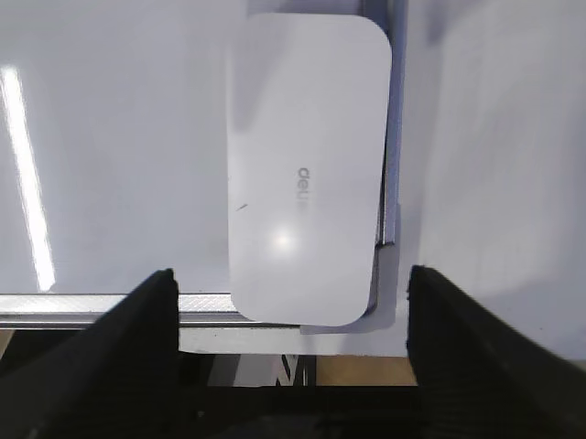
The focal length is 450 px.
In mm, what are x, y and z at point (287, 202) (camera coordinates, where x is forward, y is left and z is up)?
(180, 3, 0)

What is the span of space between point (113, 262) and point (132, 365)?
0.511 feet

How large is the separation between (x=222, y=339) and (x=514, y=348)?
19.7cm

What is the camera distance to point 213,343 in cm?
25.4

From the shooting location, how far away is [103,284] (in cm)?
23.6

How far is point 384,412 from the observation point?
0.277 m

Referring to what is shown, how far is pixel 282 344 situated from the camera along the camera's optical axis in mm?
253

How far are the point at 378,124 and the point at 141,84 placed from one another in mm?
110

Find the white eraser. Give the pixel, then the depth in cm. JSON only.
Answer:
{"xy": [308, 165], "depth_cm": 17.5}

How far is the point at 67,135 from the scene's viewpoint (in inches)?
8.46

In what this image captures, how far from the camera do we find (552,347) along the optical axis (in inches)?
9.74

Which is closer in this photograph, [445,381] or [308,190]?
[445,381]

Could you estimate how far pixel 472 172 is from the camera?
0.718 feet

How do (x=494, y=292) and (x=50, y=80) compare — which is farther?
(x=494, y=292)

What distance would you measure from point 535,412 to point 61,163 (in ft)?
0.719

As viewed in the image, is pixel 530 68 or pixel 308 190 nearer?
pixel 308 190

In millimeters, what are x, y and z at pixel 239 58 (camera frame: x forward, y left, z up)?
(171, 21, 55)

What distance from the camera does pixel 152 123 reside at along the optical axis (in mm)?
211
